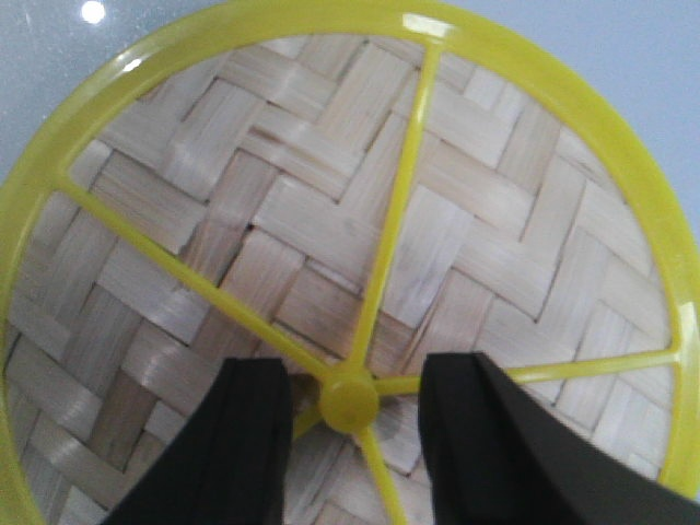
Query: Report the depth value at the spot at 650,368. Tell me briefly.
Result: The spot at 650,368 is at a depth of 156 millimetres.
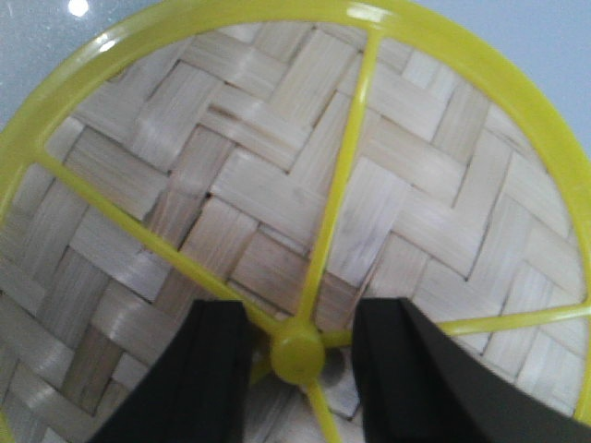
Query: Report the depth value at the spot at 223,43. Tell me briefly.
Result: The spot at 223,43 is at a depth of 142 millimetres.
